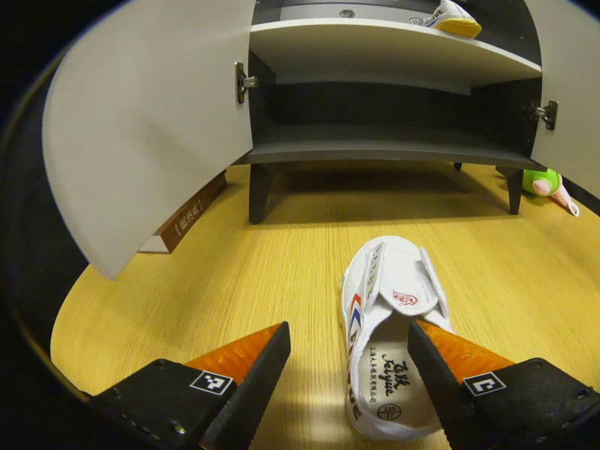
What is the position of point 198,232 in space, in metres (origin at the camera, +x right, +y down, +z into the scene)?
(-0.169, 0.014, 0.368)

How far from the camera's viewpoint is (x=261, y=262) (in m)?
0.294

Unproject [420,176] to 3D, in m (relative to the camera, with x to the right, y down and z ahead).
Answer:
(0.264, -0.125, 0.475)

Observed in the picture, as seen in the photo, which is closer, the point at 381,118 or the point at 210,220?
the point at 210,220

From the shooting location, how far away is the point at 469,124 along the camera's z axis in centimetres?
41.5

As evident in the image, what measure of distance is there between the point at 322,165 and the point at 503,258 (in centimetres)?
47.0

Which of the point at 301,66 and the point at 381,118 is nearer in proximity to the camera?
the point at 301,66

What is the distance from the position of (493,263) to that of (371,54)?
40.6 centimetres

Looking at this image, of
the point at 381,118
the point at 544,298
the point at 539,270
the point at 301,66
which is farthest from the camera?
the point at 381,118

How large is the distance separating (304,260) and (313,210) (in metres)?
0.127

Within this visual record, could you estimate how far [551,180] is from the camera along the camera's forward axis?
27.8cm

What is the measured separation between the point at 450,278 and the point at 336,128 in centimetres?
34.2

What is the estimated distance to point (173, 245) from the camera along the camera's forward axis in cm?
33.2

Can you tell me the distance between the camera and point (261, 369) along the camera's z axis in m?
0.097

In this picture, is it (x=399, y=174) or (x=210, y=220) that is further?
(x=399, y=174)

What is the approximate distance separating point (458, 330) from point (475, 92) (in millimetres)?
570

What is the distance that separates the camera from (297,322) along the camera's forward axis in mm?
214

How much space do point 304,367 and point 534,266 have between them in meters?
0.320

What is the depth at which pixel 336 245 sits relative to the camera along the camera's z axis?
12.12 inches

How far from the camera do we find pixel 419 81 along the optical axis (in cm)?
38.2

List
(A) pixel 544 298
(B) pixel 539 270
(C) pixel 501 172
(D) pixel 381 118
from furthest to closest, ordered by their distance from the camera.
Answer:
(D) pixel 381 118 → (C) pixel 501 172 → (B) pixel 539 270 → (A) pixel 544 298

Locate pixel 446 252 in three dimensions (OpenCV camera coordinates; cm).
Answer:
(18.4, 4.2, 26.1)

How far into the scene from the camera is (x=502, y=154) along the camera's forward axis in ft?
0.828
